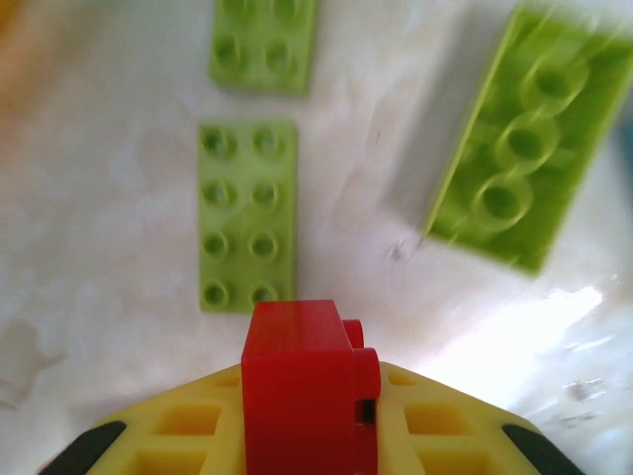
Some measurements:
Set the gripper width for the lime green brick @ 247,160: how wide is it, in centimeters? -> 3.1
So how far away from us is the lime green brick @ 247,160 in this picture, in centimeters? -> 12.5
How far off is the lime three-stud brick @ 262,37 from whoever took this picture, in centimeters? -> 11.8
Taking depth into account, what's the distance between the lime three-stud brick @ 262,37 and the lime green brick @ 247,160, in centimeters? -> 3.8
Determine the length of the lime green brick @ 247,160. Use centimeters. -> 6.1
